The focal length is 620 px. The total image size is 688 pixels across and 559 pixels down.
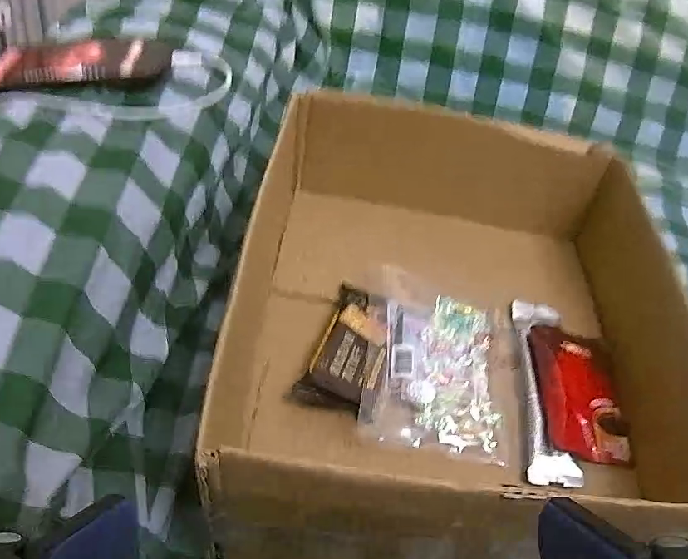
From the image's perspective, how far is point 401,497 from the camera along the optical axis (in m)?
0.25

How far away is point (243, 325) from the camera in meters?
0.34

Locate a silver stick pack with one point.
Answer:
(542,445)

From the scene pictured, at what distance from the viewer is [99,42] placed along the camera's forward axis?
43.9 cm

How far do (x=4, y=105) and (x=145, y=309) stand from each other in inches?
6.88

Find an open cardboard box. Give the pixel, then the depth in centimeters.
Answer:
(442, 133), 49.7 centimeters

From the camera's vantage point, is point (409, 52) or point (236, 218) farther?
point (409, 52)

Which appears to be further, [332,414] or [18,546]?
[332,414]

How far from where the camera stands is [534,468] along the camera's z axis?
1.167 feet

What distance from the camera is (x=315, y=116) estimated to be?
0.50 meters

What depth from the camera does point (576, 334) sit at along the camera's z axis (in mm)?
445

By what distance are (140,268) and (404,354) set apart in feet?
0.58

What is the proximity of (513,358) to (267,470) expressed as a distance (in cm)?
24.8

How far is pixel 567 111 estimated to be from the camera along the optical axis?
69.1 cm

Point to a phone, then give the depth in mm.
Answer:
[68,64], 405 mm

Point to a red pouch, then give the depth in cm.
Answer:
(579, 399), 38.9 cm

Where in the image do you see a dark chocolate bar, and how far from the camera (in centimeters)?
[342, 353], 39.4 centimeters

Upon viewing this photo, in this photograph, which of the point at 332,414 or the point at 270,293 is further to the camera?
the point at 270,293

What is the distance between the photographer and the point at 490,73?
2.244ft

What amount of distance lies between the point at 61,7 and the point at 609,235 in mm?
945

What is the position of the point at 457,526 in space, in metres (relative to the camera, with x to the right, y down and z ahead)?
(0.051, 0.109, 0.258)

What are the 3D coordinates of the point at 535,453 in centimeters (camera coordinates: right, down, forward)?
(12.1, 10.7, 36.3)
